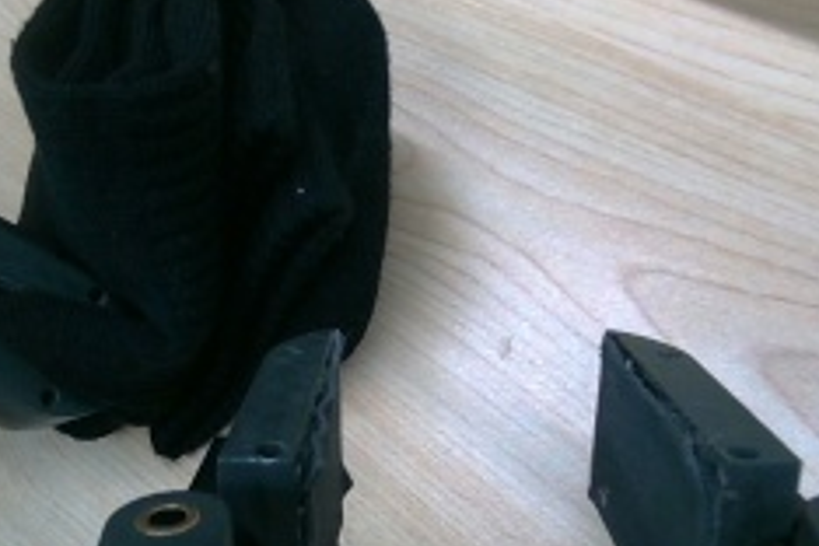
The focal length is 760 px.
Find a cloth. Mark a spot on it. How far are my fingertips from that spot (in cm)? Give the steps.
Where the fingertips would meet: pixel (464, 387), depth ≈ 11.2 cm
Cloth: pixel (208, 169), depth ≈ 12.7 cm
Ahead = object depth − fingertip depth = 12.7 − 11.2 = 1.5 cm
Right of the fingertips ≈ -4.2 cm
Down from the fingertips ≈ -3.5 cm
Straight-line distance = √(ahead² + right² + down²) = √(1.5² + (-4.2)² + (-3.5)²) = 5.7 cm
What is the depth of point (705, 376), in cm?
8.5
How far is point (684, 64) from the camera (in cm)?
15.8
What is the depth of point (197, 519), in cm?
6.7
